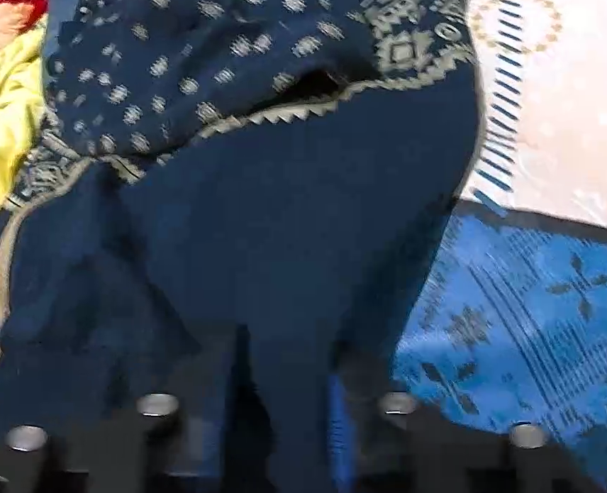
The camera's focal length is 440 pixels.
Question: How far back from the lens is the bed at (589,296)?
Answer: 106 mm

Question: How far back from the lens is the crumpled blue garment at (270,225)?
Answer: 141 mm

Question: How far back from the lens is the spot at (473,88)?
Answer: 165 mm

